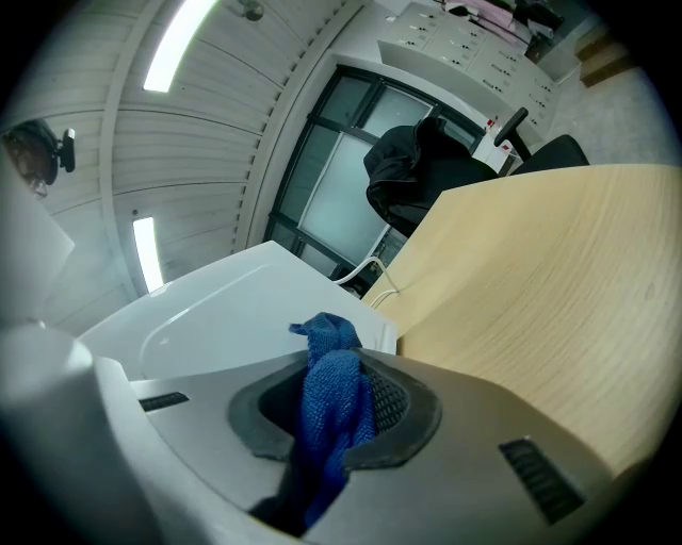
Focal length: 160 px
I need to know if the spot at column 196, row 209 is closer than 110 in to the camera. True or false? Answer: true
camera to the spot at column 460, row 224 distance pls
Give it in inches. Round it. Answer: about 10 in
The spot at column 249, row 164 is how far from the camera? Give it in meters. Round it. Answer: about 1.98 m
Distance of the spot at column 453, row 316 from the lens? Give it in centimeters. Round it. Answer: about 15 cm
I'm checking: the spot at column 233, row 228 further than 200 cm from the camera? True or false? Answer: true
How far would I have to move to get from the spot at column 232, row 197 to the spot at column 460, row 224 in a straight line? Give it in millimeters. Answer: about 2798 mm
